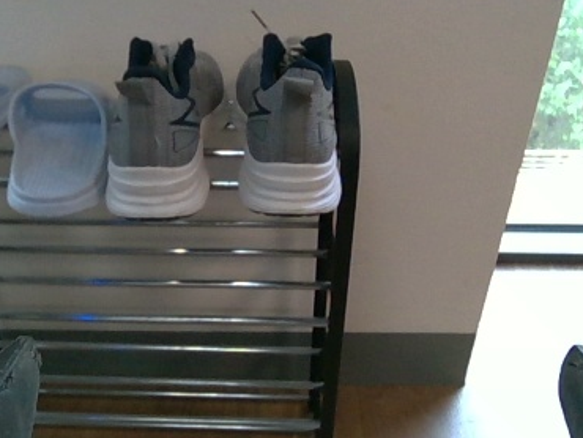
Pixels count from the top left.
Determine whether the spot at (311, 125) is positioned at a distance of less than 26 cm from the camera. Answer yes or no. no
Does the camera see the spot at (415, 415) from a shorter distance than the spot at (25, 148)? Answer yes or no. no
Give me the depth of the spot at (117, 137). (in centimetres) roughly 47 cm
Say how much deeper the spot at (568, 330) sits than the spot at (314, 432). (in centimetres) roughly 20 cm
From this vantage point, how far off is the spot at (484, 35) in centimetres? roughly 59 cm
